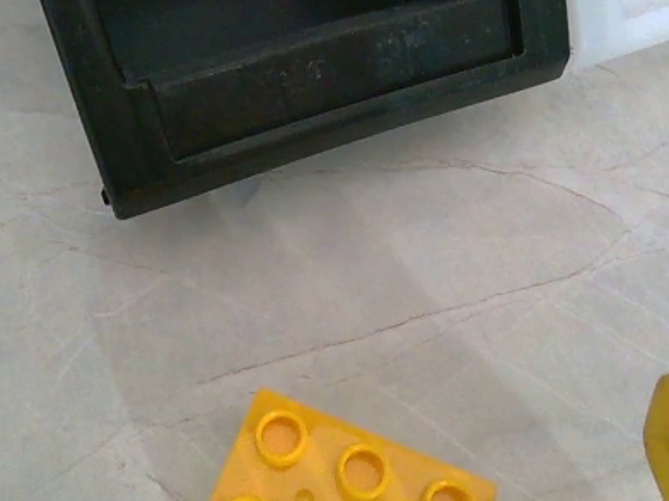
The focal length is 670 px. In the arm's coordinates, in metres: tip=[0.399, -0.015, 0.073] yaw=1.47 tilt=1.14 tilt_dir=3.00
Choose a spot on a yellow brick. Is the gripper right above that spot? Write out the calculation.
Yellow brick: pixel (343, 498)
Going straight down, the gripper lands at: (298, 476)
Error right in the image ≈ 0.008 m
Error up in the image ≈ -0.003 m
Image right, in the arm's axes = (cos(yaw), sin(yaw)) = (cos(1.47), sin(1.47)) = (0.101, 0.995)
Image up, in the arm's axes = (-sin(yaw), cos(yaw)) = (-0.995, 0.101)
Move = error right × image right + error up × image up = 0.008 × (0.101, 0.995) + (-0.003) × (-0.995, 0.101) = (0.004, 0.008) m
Target = tip + move = (0.399, -0.015) + (0.004, 0.008) = (0.403, -0.007) m
Distance to move = √(0.004² + 0.008²) = 0.009 m
Lined up (within 0.02 m)? 0.009 < 0.02, so yes
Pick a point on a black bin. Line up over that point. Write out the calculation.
Black bin: pixel (333, 74)
Going straight down, the gripper lands at: (298, 476)
Error right in the image ≈ 0.006 m
Error up in the image ≈ 0.078 m
Image right, in the arm's axes = (cos(yaw), sin(yaw)) = (cos(1.47), sin(1.47)) = (0.101, 0.995)
Image up, in the arm's axes = (-sin(yaw), cos(yaw)) = (-0.995, 0.101)
Move = error right × image right + error up × image up = 0.006 × (0.101, 0.995) + 0.078 × (-0.995, 0.101) = (-0.077, 0.014) m
Target = tip + move = (0.399, -0.015) + (-0.077, 0.014) = (0.322, -0.001) m
Distance to move = √((-0.077)² + 0.014²) = 0.078 m
Already lined up (within 0.02 m)? 0.078 ≥ 0.02, so no
